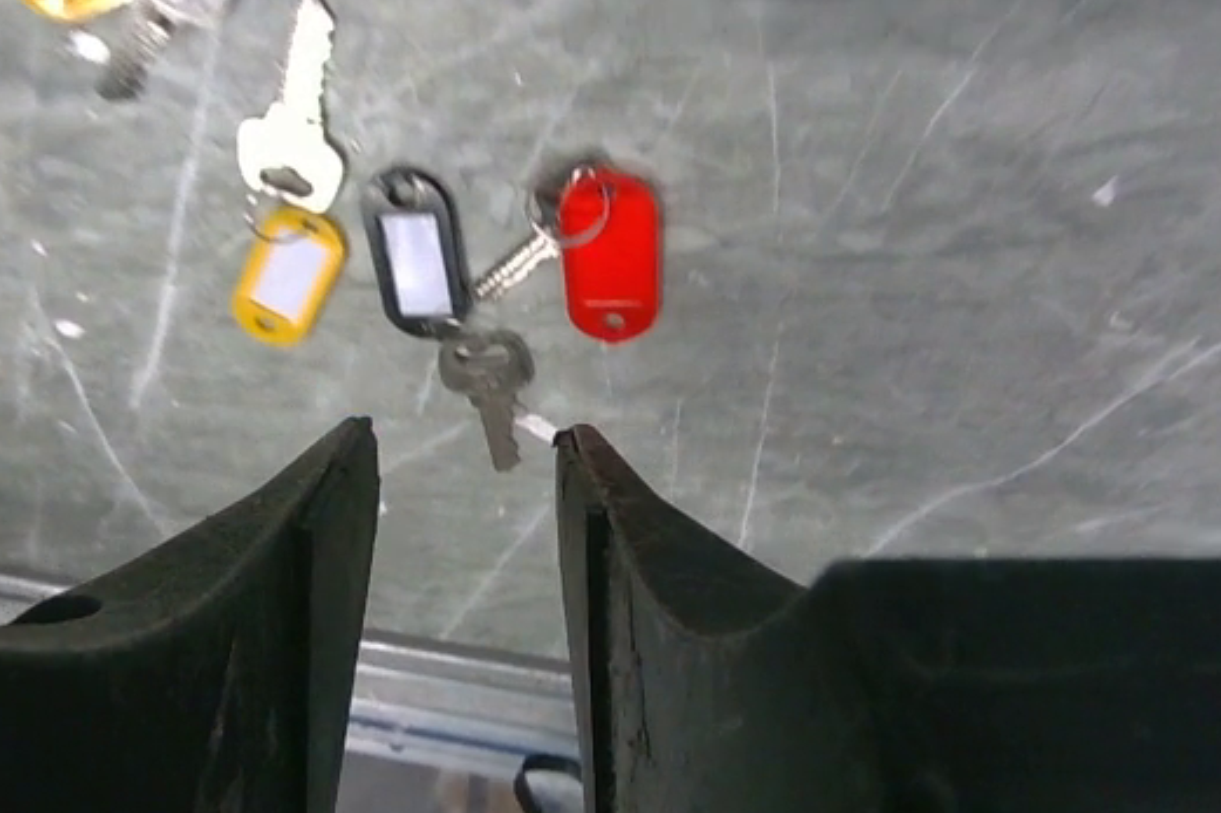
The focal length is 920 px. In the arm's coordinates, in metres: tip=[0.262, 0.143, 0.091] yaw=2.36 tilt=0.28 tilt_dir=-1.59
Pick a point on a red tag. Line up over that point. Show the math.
Red tag: pixel (608, 209)
Going straight down, the gripper lands at: (557, 184)
Error right in the image ~ 0.012 m
Error up in the image ~ -0.004 m
Image right, in the arm's axes = (cos(yaw), sin(yaw)) = (cos(2.36), sin(2.36)) = (-0.710, 0.704)
Image up, in the arm's axes = (-sin(yaw), cos(yaw)) = (-0.704, -0.710)
Move = error right * image right + error up * image up = 0.012 * (-0.710, 0.704) + (-0.004) * (-0.704, -0.710) = (-0.006, 0.011) m
New position = tip + move = (0.262, 0.143) + (-0.006, 0.011) = (0.256, 0.154) m
Length of the move = sqrt((-0.006)**2 + 0.011**2) = 0.013 m
Lined up before moving (within 0.02 m)? 0.013 < 0.02, so yes
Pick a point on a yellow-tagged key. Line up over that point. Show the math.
Yellow-tagged key: pixel (294, 263)
Going straight down, the gripper lands at: (557, 184)
Error right in the image ~ -0.067 m
Error up in the image ~ -0.029 m
Image right, in the arm's axes = (cos(yaw), sin(yaw)) = (cos(2.36), sin(2.36)) = (-0.710, 0.704)
Image up, in the arm's axes = (-sin(yaw), cos(yaw)) = (-0.704, -0.710)
Move = error right * image right + error up * image up = -0.067 * (-0.710, 0.704) + (-0.029) * (-0.704, -0.710) = (0.068, -0.027) m
New position = tip + move = (0.262, 0.143) + (0.068, -0.027) = (0.330, 0.116) m
Length of the move = sqrt(0.068**2 + (-0.027)**2) = 0.073 m
Lined up before moving (within 0.02 m)? 0.073 >= 0.02, so no
